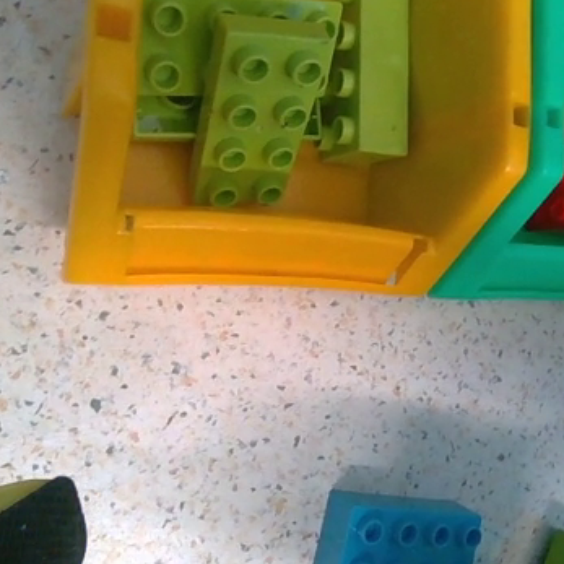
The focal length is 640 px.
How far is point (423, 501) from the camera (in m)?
0.26
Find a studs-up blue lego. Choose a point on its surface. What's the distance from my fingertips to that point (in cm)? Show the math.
Where the fingertips would meet: pixel (385, 516), depth ≈ 9.3 cm
Studs-up blue lego: pixel (382, 543), depth ≈ 23.6 cm
Ahead = object depth − fingertip depth = 23.6 − 9.3 = 14.3 cm
Right of the fingertips ≈ 0.1 cm
Down from the fingertips ≈ 6.3 cm
Distance = √(ahead² + right² + down²) = √(14.3² + 0.1² + 6.3²) = 15.6 cm
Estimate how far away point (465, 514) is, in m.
0.26
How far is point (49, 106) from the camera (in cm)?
19.3
